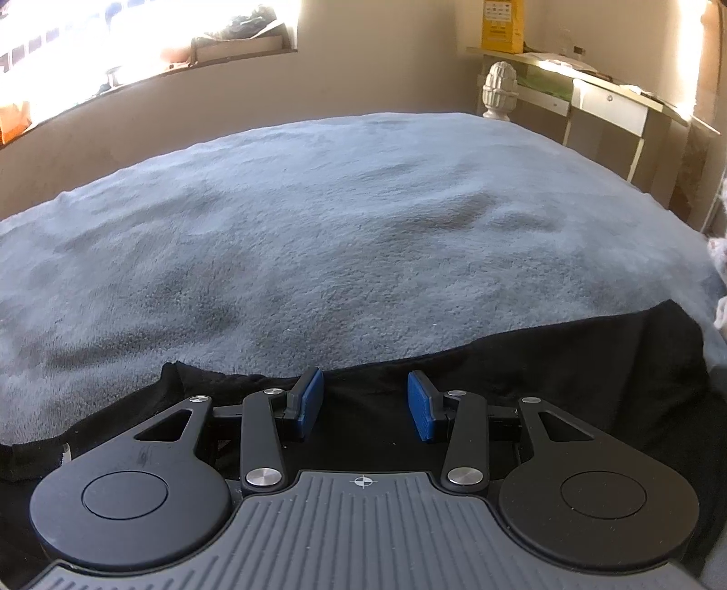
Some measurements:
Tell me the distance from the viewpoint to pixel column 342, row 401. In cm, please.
13.4 cm
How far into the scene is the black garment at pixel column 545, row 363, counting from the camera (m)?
0.148 m
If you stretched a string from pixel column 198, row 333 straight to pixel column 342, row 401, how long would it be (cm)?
9.3 cm
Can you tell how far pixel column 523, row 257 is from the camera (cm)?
22.5 cm
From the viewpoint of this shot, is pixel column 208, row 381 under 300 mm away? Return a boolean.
True
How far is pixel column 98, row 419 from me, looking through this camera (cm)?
11.2 cm
